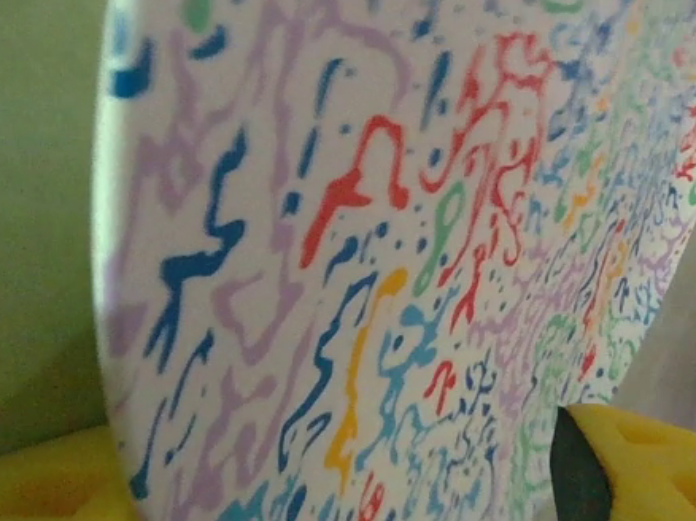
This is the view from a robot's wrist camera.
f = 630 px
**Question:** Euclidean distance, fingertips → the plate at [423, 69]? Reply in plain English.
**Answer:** I'd put it at 0.049 m.

